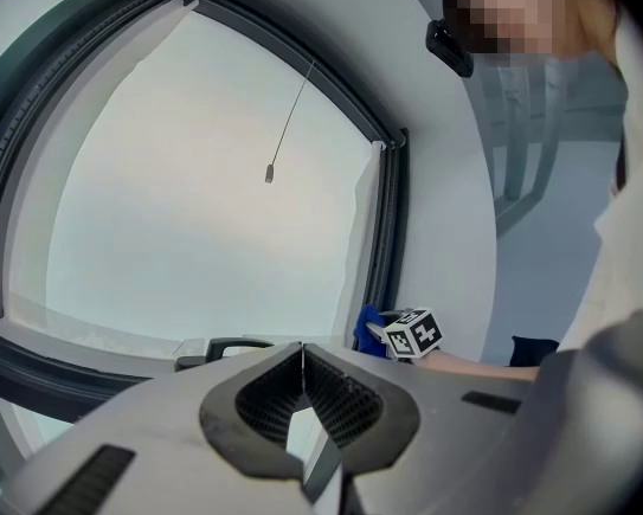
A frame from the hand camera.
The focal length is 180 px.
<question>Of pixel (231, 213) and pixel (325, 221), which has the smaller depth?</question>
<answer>Pixel (231, 213).</answer>
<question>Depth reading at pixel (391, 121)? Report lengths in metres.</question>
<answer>0.498 m.</answer>
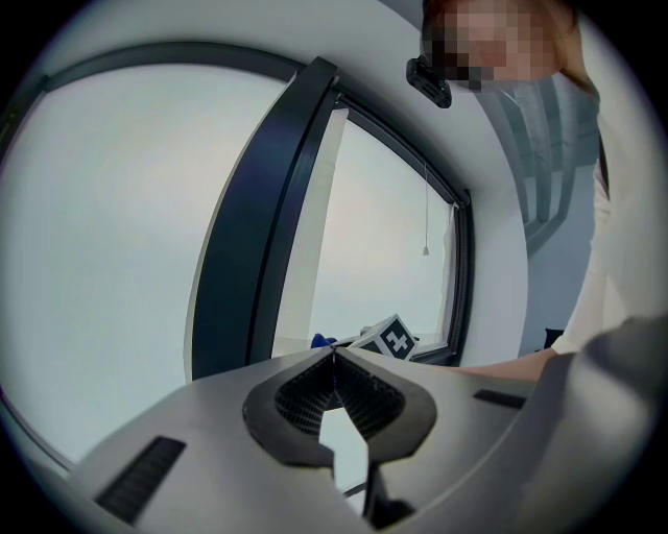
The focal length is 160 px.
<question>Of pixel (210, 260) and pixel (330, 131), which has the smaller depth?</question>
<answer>Pixel (210, 260).</answer>
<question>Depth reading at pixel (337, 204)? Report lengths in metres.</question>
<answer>0.389 m.</answer>
